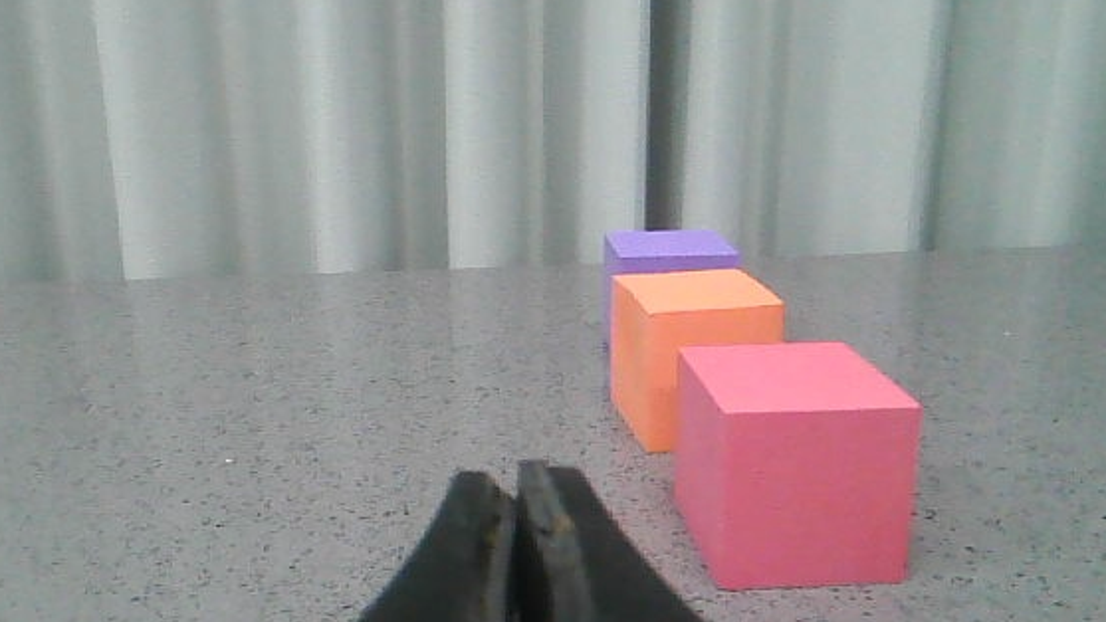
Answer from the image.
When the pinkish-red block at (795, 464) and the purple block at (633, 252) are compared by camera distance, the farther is the purple block.
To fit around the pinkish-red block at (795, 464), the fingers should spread 3 inches.
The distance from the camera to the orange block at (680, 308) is 15 inches.
